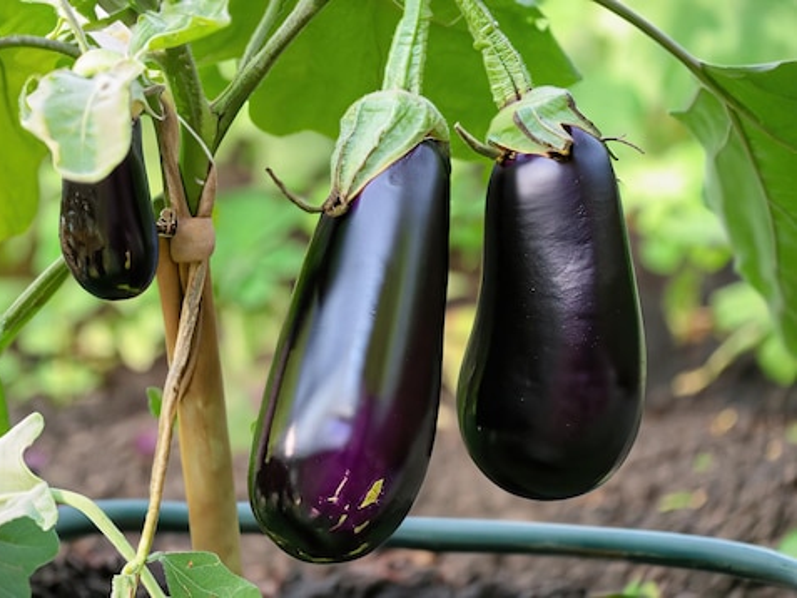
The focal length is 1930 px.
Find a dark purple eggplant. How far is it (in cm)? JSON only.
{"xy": [356, 368], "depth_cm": 71.5}
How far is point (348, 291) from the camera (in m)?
0.725
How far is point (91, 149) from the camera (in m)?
0.662
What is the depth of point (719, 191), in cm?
110.0
